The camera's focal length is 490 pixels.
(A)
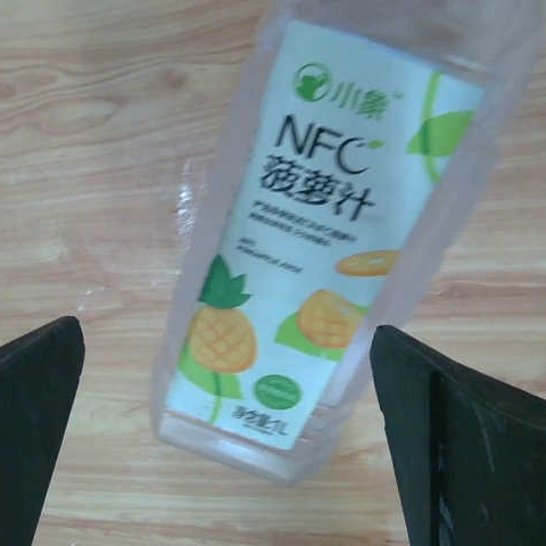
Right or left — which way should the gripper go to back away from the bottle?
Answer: Left
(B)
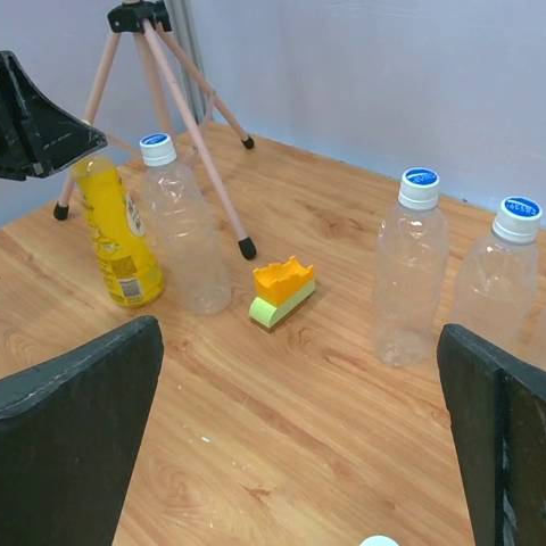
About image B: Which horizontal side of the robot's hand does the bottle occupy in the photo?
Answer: Right
